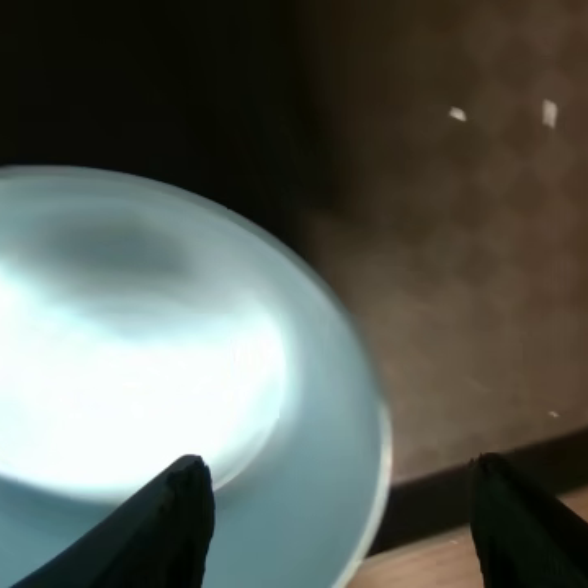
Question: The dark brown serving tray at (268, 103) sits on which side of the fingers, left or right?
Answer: left

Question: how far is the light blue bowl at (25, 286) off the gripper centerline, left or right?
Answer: 2.8 inches to the left

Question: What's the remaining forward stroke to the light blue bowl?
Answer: 1.6 inches

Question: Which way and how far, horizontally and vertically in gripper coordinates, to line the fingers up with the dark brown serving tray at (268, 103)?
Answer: 0.6 inches to the left, 2.2 inches up

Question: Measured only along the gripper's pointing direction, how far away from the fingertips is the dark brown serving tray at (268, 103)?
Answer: 2.7 inches

